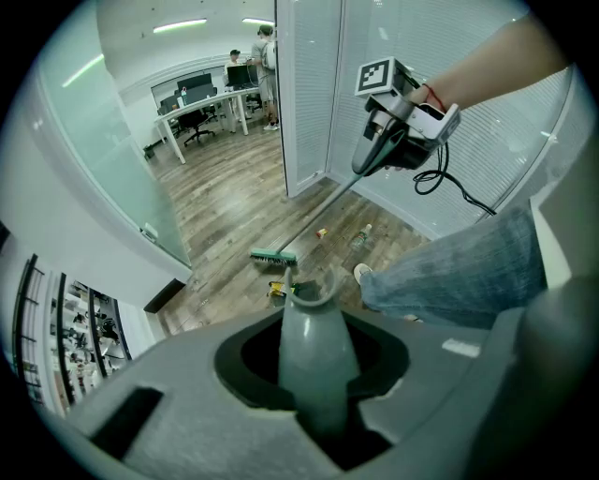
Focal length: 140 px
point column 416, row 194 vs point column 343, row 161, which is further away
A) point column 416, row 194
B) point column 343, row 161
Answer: B)
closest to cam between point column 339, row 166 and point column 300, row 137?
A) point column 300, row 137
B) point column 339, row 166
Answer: A)
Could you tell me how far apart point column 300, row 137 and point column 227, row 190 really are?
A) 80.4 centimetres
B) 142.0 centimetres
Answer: A)
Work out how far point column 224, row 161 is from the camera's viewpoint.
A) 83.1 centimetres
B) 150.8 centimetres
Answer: B)
